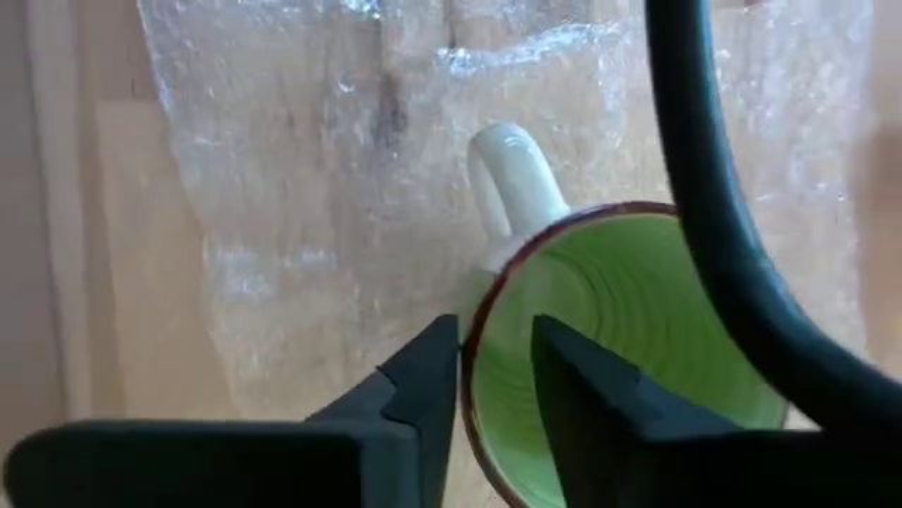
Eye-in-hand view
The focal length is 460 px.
(1) What's the left-right and up-down distance between where the gripper is pointing and the bubble wrap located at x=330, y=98? Tell me briefly.
Solution: About 67 millimetres left and 54 millimetres up.
